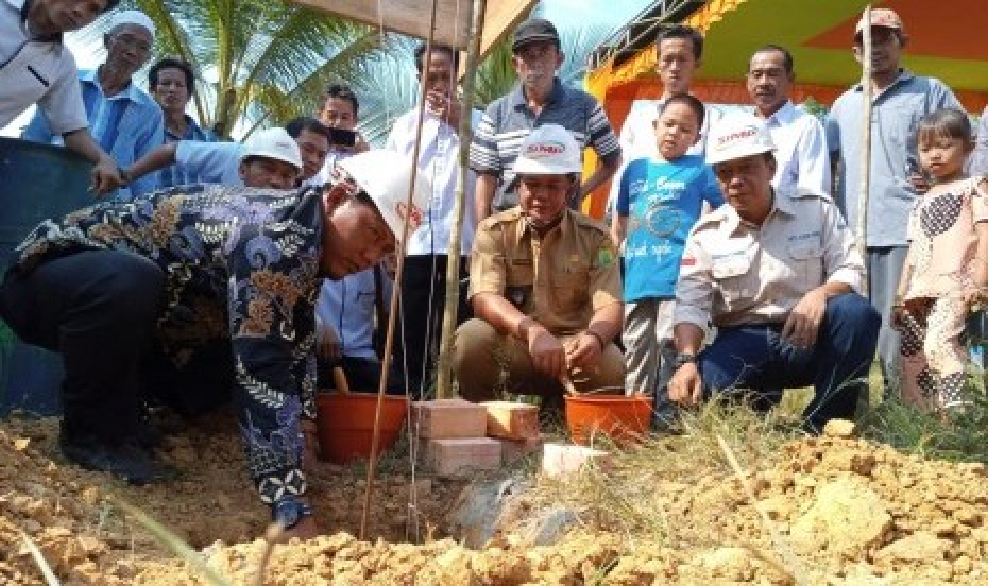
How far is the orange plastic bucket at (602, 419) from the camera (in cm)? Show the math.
Edge pixels: (564, 415), (652, 415)
True size ≈ 26.6 cm
Apparent size = 652 − 564 = 88 px
Focal length ≈ 1140 px
Depth = focal length × true size ÷ apparent size = 1140 × 26.6 ÷ 88 = 344.6 cm
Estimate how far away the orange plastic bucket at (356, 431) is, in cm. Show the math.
Edge pixels: (317, 419), (406, 419)
True size ≈ 27.8 cm
Apparent size = 406 − 317 = 89 px
Depth = focal length × true size ÷ apparent size = 1140 × 27.8 ÷ 89 = 356.1 cm
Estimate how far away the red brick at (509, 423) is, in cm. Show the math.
Edge pixels: (486, 421), (539, 421)
True size ≈ 16.9 cm
Apparent size = 539 − 486 = 53 px
Depth = focal length × true size ÷ apparent size = 1140 × 16.9 ÷ 53 = 363.5 cm
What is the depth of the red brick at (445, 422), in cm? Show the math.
Edge pixels: (413, 420), (487, 417)
True size ≈ 23.2 cm
Apparent size = √((487 − 413)² + (420 − 417)²) = 74 px
Depth = focal length × true size ÷ apparent size = 1140 × 23.2 ÷ 74 = 357.4 cm
